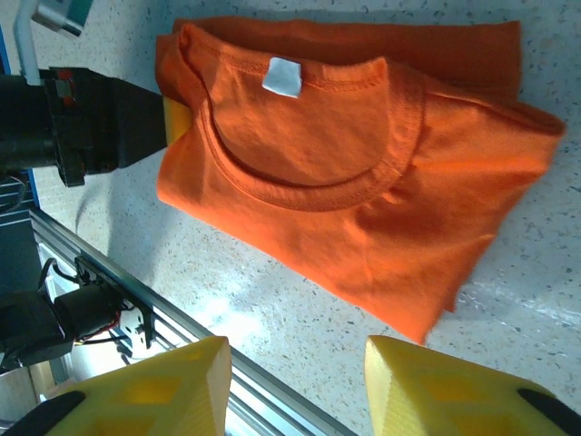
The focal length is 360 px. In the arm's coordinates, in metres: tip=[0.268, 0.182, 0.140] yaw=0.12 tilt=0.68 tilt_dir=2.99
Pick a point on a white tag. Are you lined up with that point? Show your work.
White tag: at (283, 81)
Going straight down, the gripper lands at: (434, 238)
Offset right in the image ≈ -0.087 m
Offset up in the image ≈ 0.079 m
Image right, in the arm's axes = (cos(yaw), sin(yaw)) = (cos(0.12), sin(0.12)) = (0.993, 0.120)
Image up, in the arm's axes = (-sin(yaw), cos(yaw)) = (-0.120, 0.993)
Move = offset right × image right + offset up × image up = -0.087 × (0.993, 0.120) + 0.079 × (-0.120, 0.993) = (-0.096, 0.068) m
Goal = tip + move = (0.268, 0.182) + (-0.096, 0.068) = (0.172, 0.250) m
Distance to move = √((-0.096)² + 0.068²) = 0.118 m
Lined up (within 0.02 m)? 0.118 ≥ 0.02, so no
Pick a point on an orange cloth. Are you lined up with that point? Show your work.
Orange cloth: at (378, 181)
Going straight down, the gripper lands at: (434, 238)
Offset right in the image ≈ -0.031 m
Offset up in the image ≈ 0.026 m
Image right, in the arm's axes = (cos(yaw), sin(yaw)) = (cos(0.12), sin(0.12)) = (0.993, 0.120)
Image up, in the arm's axes = (-sin(yaw), cos(yaw)) = (-0.120, 0.993)
Move = offset right × image right + offset up × image up = -0.031 × (0.993, 0.120) + 0.026 × (-0.120, 0.993) = (-0.034, 0.022) m
Goal = tip + move = (0.268, 0.182) + (-0.034, 0.022) = (0.234, 0.204) m
Distance to move = √((-0.034)² + 0.022²) = 0.040 m
Lined up (within 0.02 m)? 0.040 ≥ 0.02, so no
